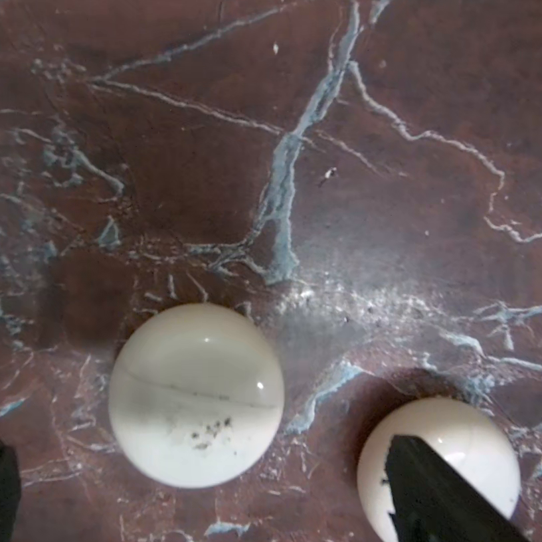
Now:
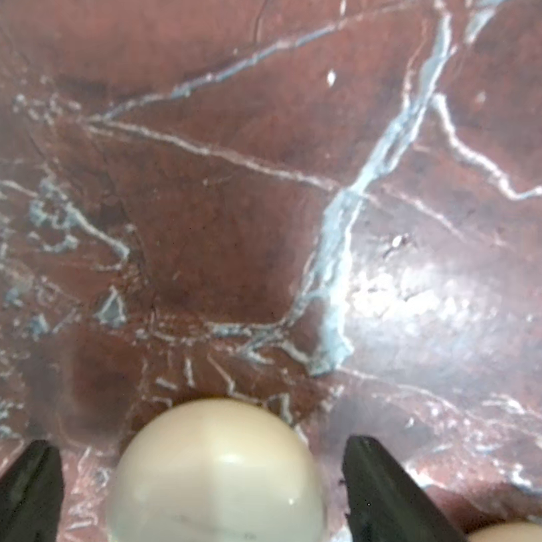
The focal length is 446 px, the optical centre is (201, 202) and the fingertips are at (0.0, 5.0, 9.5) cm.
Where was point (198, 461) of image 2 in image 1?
[181, 345]
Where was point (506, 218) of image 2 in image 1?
[406, 155]
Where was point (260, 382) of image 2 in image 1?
[228, 292]
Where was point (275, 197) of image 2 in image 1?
[237, 140]
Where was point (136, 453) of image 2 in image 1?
[129, 352]
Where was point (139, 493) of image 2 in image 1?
[136, 371]
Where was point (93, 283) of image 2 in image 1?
[94, 213]
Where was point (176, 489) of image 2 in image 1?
[165, 367]
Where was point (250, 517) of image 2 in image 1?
[223, 383]
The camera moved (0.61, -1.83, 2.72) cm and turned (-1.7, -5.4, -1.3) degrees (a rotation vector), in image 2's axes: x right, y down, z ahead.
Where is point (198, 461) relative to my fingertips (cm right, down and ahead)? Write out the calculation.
Match in image 1: (181, 345)
Lens distortion: small
Corrected for the turn = (181, 345) rotated by (1.7, 5.4, 1.3) degrees = (220, 331)
Disparity in y = 331 − 461 = -130 px
Pixels from centre = 331 − 202 = 129 px
Depth = (focal length × move down − pixels from centre × move ahead) ÷ disparity = (446 × (-1.83) − 129 × 2.72) ÷ (-130) = (-816.18 − 350.88) ÷ (-130) = -1167.06 ÷ (-130) = 9.0 cm
Right of the camera ≈ -0.1 cm
Down from the camera ≈ 4.9 cm
From the fingertips = (right, down, depth) − fingertips = (-0.1, 4.9, 9.0) − (0.0, 5.0, 9.5) = (-0.1, -0.1, -0.5) cm
Between the fingers? yes
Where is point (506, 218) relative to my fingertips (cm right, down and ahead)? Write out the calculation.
Match in image 1: (406, 155)
Lens distortion: small
Corrected for the turn = (406, 155) rotated by (1.7, 5.4, 1.3) degrees = (461, 144)
Disparity in y = 144 − 218 = -74 px
Pixels from centre = 144 − 202 = -58 px
Depth = (focal length × move down − pixels from centre × move ahead) ÷ disparity = (446 × (-1.83) − (-58) × 2.72) ÷ (-74) = (-816.18 − (-157.76)) ÷ (-74) = -658.42 ÷ (-74) = 8.9 cm
Right of the camera = (x − centre x) × depth ÷ focal length = (506 − 201) × 8.9 ÷ 446 = 6.1 cm
Down from the camera = (y − centre y) × depth ÷ focal length = (218 − 202) × 8.9 ÷ 446 = 0.3 cm
From the fingertips = (right, down, depth) − fingertips = (6.1, 0.3, 8.9) − (0.0, 5.0, 9.5) = (6.1, -4.7, -0.6) cm
Between the fingers? no
